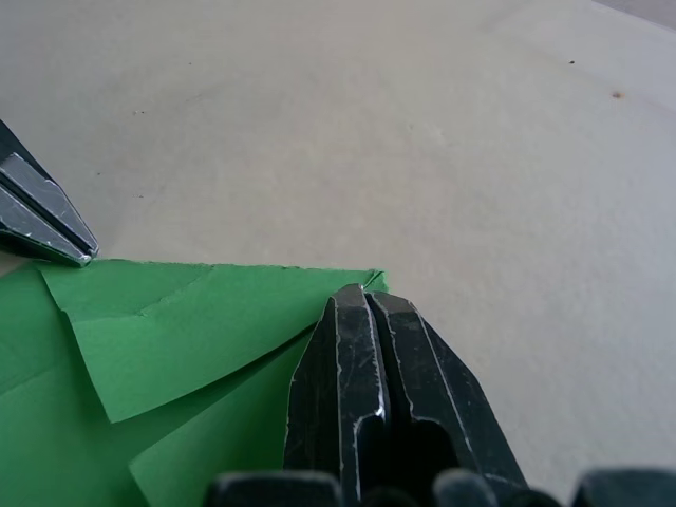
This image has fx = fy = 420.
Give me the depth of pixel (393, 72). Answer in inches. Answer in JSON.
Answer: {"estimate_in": 6.6}
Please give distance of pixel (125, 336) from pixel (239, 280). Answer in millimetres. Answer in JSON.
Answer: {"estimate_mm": 30}
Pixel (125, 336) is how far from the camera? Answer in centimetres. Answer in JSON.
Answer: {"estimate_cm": 9.5}
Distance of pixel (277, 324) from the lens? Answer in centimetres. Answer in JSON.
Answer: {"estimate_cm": 9.9}
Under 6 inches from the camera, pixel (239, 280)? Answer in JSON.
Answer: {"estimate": true}
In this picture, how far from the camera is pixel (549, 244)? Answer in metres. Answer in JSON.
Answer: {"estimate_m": 0.121}
